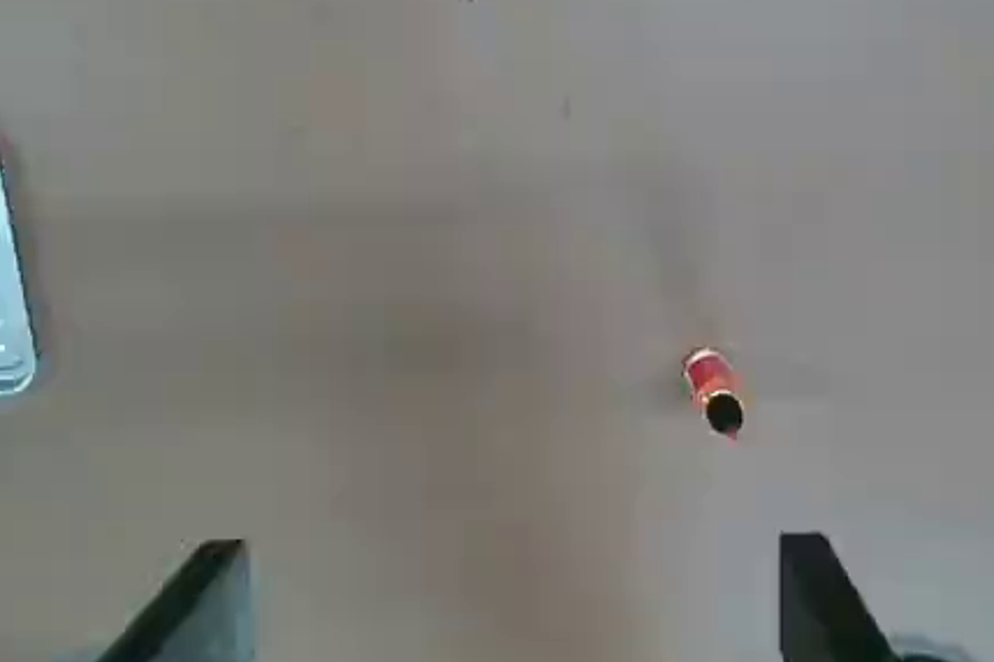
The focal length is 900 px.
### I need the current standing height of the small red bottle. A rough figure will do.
Approximately 10 centimeters

